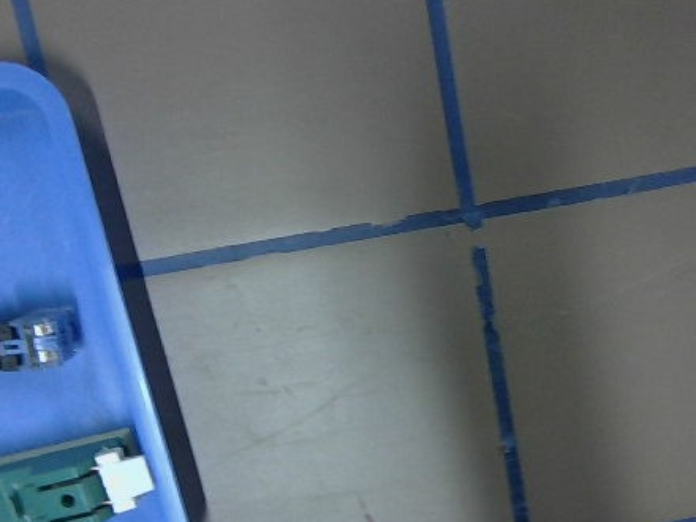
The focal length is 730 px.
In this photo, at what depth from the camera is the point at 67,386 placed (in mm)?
482

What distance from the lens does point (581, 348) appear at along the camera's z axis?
0.471 meters

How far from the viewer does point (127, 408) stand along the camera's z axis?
0.482 meters

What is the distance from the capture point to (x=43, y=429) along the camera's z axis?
48.6 centimetres

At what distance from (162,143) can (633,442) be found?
362mm

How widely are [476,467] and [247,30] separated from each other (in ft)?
1.030

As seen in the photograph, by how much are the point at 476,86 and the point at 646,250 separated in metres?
0.151

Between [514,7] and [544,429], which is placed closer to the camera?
[514,7]

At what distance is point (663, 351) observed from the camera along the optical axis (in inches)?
18.51

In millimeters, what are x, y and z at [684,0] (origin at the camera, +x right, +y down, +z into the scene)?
(203, -157, 439)

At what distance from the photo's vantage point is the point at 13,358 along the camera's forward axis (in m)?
0.444

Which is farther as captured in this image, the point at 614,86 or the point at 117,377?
the point at 117,377

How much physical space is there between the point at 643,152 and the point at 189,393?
32.8 centimetres

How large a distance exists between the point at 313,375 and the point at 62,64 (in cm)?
24.2

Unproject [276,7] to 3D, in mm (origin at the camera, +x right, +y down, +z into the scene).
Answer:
(-42, -150, 446)

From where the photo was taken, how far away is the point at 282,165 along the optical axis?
459 mm

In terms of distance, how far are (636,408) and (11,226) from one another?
0.417 meters

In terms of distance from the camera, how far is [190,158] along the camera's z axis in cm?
46.0

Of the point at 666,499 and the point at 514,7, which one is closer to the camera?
the point at 514,7

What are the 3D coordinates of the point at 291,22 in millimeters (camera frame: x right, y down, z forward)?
(-33, -141, 447)

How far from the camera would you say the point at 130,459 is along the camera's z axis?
1.480 feet
